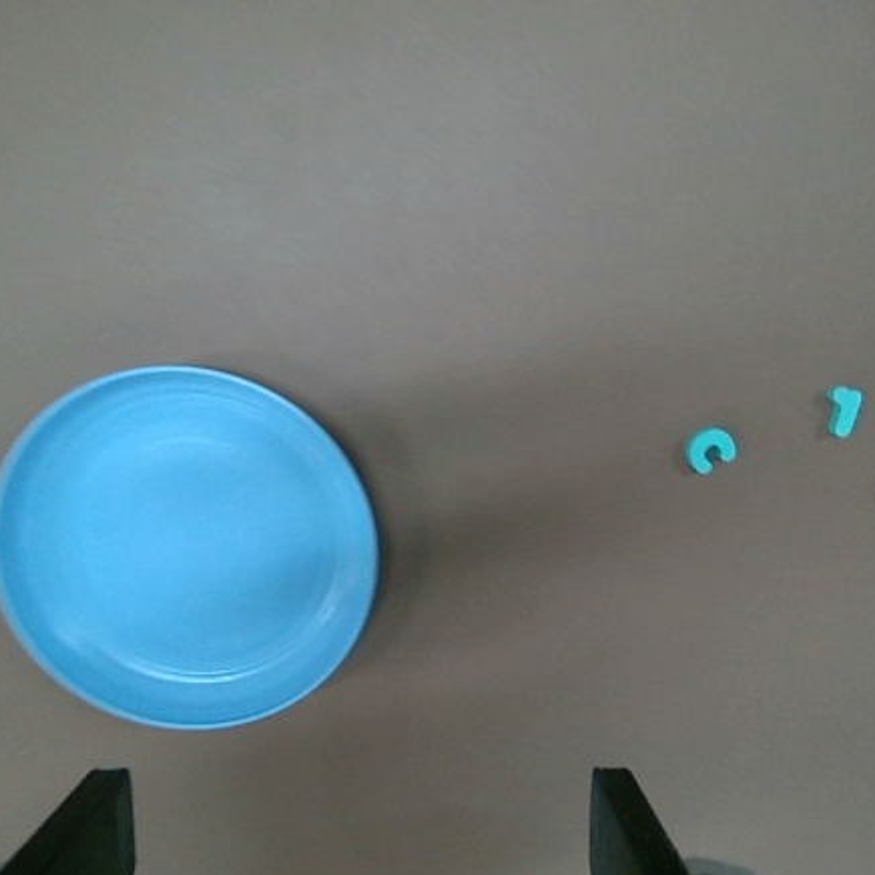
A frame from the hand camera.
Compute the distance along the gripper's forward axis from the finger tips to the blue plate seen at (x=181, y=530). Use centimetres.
~25.7 cm
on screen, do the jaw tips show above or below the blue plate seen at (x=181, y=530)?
below
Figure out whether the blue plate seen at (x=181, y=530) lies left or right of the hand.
left
